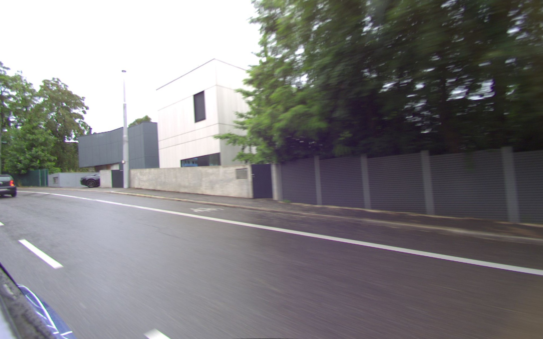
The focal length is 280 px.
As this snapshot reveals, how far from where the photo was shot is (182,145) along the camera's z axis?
18.9 meters

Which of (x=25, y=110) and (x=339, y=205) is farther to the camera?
(x=25, y=110)

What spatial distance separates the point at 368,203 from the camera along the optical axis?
917 centimetres

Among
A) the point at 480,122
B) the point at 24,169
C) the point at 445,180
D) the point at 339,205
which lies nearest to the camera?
the point at 480,122

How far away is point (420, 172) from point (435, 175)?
413mm

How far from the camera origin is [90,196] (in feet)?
57.7

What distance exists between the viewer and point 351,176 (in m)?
9.61

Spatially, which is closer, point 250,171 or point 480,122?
point 480,122

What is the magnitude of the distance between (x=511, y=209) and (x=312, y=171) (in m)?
5.74

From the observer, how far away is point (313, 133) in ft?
36.3

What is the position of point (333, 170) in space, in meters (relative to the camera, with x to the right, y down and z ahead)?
(2.34, 0.06, 10.04)

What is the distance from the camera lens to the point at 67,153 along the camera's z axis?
3962 cm

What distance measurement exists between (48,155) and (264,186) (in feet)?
122

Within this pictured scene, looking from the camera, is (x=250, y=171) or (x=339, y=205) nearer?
(x=339, y=205)

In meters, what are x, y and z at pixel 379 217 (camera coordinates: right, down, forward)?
(3.20, 1.37, 8.05)

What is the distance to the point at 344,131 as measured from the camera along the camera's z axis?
9.79 metres

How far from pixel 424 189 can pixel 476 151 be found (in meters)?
2.22

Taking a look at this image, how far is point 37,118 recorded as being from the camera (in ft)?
119

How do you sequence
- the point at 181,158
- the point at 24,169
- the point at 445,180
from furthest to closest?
the point at 24,169, the point at 181,158, the point at 445,180

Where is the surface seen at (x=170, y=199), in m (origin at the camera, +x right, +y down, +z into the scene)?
(-4.78, 1.48, 13.87)

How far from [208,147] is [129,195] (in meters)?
5.38

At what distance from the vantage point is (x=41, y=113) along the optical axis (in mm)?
32899

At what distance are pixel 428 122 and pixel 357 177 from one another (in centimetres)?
360
